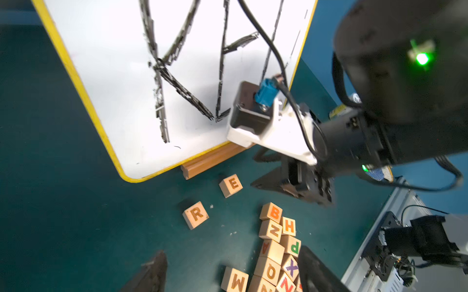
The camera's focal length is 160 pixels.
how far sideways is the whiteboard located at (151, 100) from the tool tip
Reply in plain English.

The side-to-side move that centers the gripper on the whiteboard located at (151, 100) is 3.4 inches to the left.

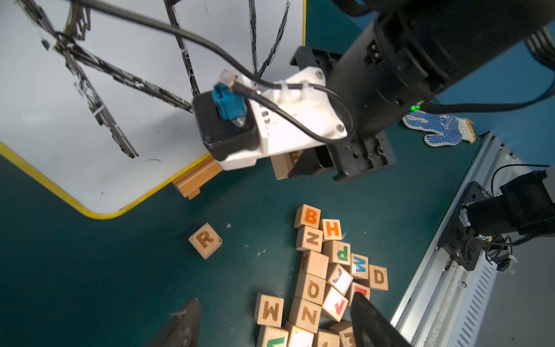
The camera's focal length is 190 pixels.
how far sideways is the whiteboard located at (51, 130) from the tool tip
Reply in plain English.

The side-to-side move that centers the gripper on the whiteboard located at (51, 130) is 6.6 inches to the left.

